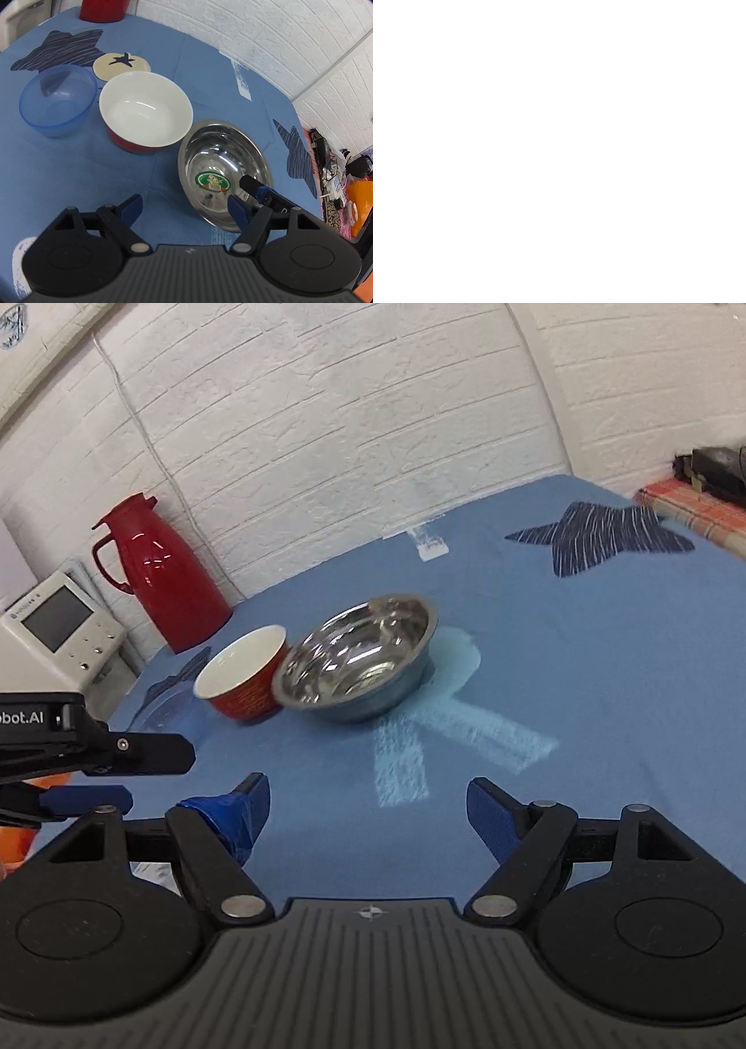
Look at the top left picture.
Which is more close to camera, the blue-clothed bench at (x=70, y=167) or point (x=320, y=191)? blue-clothed bench at (x=70, y=167)
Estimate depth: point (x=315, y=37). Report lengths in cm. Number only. 35.6
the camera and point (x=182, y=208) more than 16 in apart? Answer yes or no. No
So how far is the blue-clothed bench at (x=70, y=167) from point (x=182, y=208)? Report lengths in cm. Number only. 14.0
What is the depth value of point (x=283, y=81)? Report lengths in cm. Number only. 54.1
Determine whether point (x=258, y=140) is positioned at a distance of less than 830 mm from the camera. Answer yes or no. Yes
